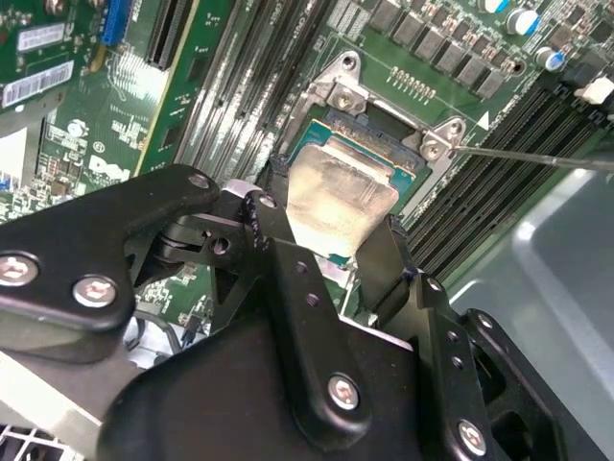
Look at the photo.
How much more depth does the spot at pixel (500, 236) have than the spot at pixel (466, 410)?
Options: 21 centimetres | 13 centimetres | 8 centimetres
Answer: 13 centimetres
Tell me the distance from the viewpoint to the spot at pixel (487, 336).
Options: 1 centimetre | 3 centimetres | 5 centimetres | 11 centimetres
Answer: 11 centimetres
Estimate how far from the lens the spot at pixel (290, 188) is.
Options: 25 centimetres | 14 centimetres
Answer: 14 centimetres
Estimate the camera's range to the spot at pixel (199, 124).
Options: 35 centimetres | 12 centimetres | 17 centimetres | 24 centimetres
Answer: 17 centimetres
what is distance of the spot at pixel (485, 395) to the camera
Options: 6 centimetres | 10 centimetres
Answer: 10 centimetres
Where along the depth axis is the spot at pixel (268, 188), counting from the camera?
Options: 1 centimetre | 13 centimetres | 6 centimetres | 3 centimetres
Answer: 13 centimetres
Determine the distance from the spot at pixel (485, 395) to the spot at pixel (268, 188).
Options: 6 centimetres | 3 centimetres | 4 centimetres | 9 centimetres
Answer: 9 centimetres
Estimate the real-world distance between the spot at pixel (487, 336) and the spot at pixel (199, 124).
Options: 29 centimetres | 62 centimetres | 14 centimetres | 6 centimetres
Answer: 14 centimetres
